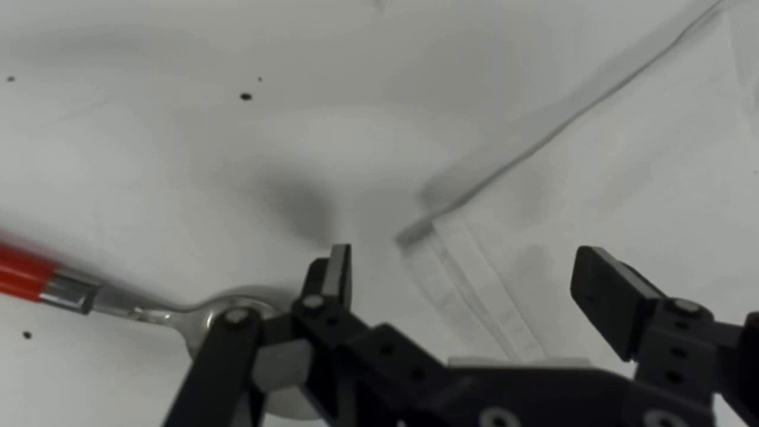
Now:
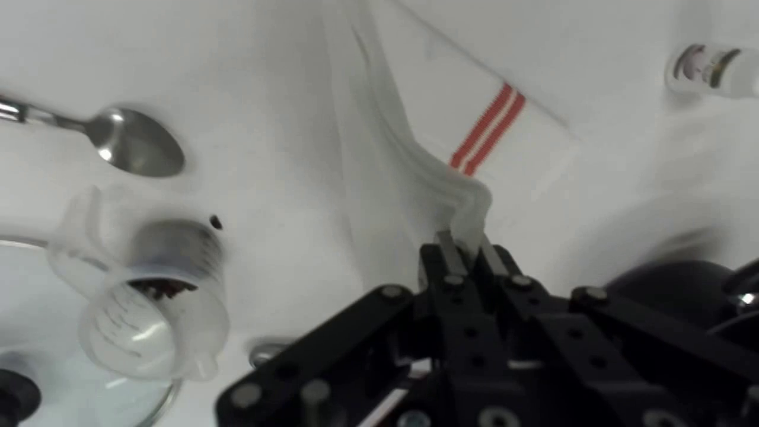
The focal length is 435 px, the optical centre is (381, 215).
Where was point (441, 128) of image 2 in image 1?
hidden
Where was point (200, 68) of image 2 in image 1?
[380, 243]
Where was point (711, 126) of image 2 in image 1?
out of view
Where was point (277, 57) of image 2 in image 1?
[495, 235]
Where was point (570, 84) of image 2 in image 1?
out of view
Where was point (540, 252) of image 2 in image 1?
out of view
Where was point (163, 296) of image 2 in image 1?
out of view
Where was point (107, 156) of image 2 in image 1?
hidden
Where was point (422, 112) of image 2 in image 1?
hidden
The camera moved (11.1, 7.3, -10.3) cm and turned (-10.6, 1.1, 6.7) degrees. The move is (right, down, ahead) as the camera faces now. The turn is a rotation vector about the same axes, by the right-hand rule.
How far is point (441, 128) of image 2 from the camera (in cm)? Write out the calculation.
Same point in image 1: hidden, so can't triangulate
Depth by eye ≈ 33.9 cm
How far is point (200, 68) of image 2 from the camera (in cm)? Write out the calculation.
Same point in image 1: (380, 243)
Lens distortion: small
Corrected for the turn = (380, 243) rotated by (10.6, -1.1, -6.7) degrees = (370, 163)
Parallax in x = 370 − 200 = 170 px
Pixels from centre = 370 − 381 = -11 px
Depth = (focal length × move right − pixels from centre × move ahead) / parallax = (435 × 11.1 − (-11) × (-10.3)) / 170 = (4828.5 − 113.3) / 170 = 4715.2 / 170 = 27.7 cm
